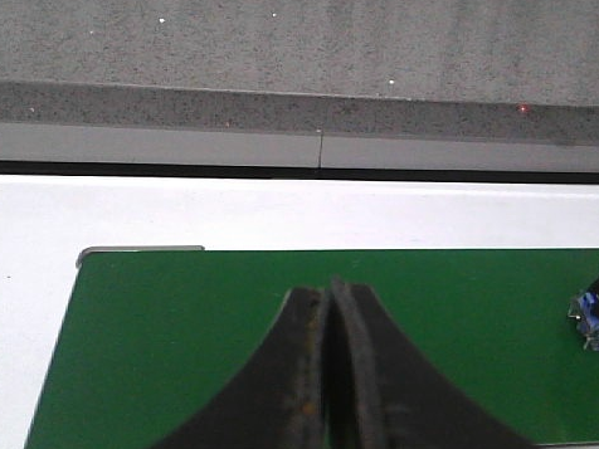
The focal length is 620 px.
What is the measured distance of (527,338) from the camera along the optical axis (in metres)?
0.38

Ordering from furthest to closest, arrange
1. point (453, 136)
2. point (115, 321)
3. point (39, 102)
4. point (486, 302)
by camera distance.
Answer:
1. point (453, 136)
2. point (39, 102)
3. point (486, 302)
4. point (115, 321)

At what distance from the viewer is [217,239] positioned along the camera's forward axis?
53.5 centimetres

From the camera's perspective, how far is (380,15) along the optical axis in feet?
2.37

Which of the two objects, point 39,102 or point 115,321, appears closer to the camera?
point 115,321

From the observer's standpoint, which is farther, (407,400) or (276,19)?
(276,19)

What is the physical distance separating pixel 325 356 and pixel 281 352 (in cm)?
1.6

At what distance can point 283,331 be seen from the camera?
100 millimetres

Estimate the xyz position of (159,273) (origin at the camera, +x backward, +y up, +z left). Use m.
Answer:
(-0.402, -0.031, 0.089)

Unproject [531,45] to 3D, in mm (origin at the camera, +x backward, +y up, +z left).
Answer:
(-676, 201, -261)

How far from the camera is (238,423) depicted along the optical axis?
72mm

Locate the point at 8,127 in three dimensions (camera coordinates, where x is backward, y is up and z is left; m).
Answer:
(-0.564, 0.087, 0.260)

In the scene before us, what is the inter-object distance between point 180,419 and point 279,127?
315 millimetres

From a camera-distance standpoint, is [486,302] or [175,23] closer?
[486,302]

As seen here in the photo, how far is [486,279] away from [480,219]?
0.17 meters

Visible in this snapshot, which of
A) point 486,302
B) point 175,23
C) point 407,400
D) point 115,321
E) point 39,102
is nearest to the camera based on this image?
point 407,400

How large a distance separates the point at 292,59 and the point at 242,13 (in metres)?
0.13

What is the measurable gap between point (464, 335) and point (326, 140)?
0.27m

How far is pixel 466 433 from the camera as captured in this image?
0.07m

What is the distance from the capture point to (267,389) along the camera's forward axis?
8.1 centimetres

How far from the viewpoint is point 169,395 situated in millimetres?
334

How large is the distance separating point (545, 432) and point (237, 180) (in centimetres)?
36.7

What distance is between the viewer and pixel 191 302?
0.39 metres
